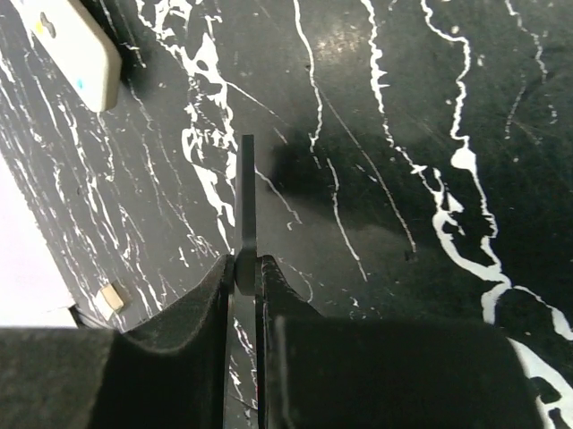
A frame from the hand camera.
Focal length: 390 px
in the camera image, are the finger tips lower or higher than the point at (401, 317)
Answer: Higher
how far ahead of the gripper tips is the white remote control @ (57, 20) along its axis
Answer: ~16 cm
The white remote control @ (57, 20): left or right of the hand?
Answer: Left
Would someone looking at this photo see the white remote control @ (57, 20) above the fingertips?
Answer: Yes
